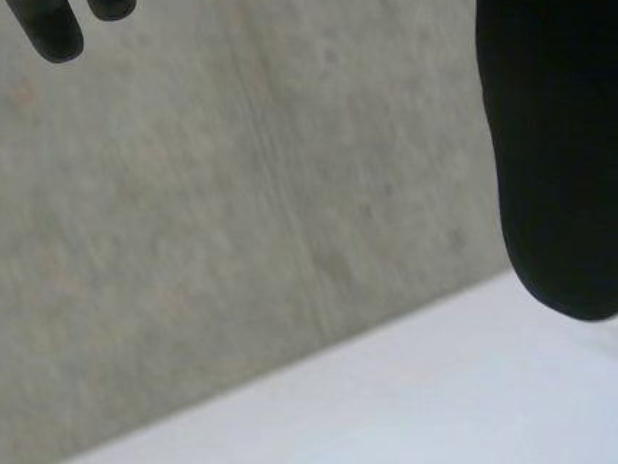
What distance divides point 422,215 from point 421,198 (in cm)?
2.3

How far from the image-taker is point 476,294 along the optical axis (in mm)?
766

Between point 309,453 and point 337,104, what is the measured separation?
403 mm

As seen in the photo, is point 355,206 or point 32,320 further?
point 355,206

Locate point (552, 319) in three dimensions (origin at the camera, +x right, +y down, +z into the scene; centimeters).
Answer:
(27.5, 9.8, 65.7)

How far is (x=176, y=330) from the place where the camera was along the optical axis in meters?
0.673

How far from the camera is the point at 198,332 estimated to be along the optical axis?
0.681 metres

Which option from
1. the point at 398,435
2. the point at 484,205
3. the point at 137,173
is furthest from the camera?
the point at 484,205

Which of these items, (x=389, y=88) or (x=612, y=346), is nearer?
(x=612, y=346)

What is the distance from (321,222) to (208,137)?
0.177 m

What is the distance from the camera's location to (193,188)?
2.171ft

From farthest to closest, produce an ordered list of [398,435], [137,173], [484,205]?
[484,205] → [137,173] → [398,435]

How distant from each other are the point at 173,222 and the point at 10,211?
176 mm

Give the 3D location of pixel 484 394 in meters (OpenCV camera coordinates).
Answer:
(0.168, 0.155, 0.561)

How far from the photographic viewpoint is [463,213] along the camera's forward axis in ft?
2.557

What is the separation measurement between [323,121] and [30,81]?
0.341 metres

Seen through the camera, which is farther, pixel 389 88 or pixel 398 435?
pixel 389 88

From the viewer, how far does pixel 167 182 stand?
25.64 inches

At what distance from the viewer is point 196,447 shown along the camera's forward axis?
610 mm

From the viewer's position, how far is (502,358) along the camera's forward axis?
0.610 metres

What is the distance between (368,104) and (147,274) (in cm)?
34.5

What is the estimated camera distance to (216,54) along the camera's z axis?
65.2 centimetres

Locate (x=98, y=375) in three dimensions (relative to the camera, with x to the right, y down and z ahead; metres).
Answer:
(-0.242, 0.164, 0.649)
